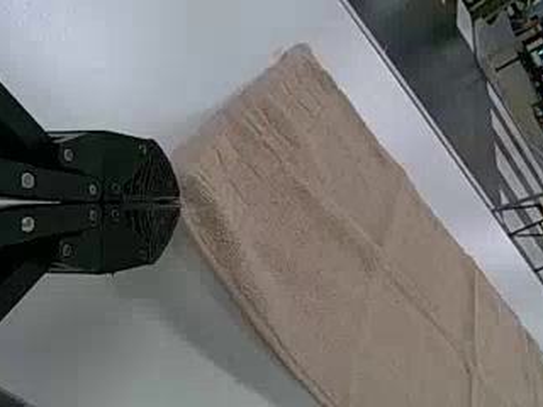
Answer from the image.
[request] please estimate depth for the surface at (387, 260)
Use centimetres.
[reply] about 39 cm
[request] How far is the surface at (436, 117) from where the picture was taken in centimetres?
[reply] about 330 cm
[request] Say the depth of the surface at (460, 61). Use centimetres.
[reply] about 489 cm
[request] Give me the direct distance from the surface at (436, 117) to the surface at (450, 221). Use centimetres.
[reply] about 314 cm
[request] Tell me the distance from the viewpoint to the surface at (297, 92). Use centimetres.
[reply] about 39 cm
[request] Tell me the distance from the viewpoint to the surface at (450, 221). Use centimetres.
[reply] about 55 cm
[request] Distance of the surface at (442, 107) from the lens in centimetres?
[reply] about 353 cm
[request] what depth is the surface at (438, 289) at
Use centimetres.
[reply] about 44 cm
